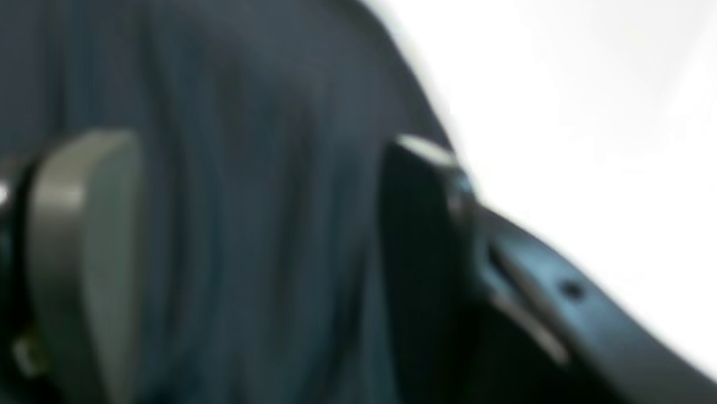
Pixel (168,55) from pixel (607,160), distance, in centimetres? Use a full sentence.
The distance from pixel (168,55) to pixel (607,160) is 18.0 cm.
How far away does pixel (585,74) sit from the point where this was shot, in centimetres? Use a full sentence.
From the viewpoint of this photo, pixel (585,74) is 31.0 cm away.
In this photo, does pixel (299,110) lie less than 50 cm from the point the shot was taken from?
Yes
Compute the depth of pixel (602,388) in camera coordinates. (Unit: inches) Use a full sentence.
Pixel (602,388) has a depth from the camera of 2.7 in.
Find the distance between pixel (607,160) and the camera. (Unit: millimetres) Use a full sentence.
In this image, the depth of pixel (607,160) is roughly 290 mm.
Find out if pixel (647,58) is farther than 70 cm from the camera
No
